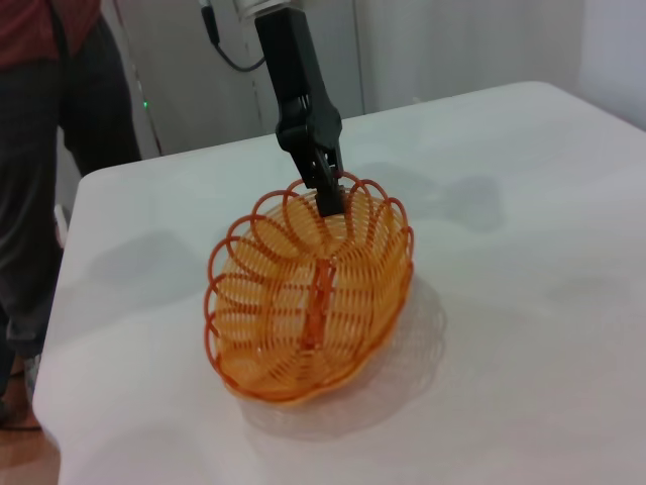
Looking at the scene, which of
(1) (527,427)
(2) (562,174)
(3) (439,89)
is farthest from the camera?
(3) (439,89)

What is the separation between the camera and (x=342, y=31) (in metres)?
1.810

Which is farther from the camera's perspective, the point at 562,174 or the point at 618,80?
the point at 618,80

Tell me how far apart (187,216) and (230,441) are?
0.943 feet

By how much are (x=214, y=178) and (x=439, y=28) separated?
30.95 inches

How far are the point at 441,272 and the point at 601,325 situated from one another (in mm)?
122

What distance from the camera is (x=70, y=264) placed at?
547mm

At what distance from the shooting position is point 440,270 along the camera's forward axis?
0.492 meters

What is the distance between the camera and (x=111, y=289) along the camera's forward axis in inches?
20.05

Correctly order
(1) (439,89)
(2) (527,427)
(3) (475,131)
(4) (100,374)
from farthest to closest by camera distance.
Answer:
(1) (439,89), (3) (475,131), (4) (100,374), (2) (527,427)

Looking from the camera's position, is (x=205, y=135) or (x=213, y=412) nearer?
(x=213, y=412)

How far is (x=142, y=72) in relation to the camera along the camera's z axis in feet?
5.676

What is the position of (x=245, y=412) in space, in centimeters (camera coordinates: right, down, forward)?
(-5.3, 10.5, 38.4)

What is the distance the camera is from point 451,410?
0.372 meters

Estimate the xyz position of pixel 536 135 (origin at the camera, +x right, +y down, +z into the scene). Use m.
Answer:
(0.231, -0.121, 0.688)

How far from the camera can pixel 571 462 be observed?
1.103 ft

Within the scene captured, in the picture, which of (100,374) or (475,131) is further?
(475,131)

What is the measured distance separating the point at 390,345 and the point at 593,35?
22.58 inches

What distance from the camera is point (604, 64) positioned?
0.774m

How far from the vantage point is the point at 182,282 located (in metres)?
0.509

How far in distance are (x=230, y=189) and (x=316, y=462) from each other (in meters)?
0.360

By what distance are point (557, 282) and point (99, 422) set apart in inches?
13.30

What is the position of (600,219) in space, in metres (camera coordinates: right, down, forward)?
(0.234, -0.021, 0.533)
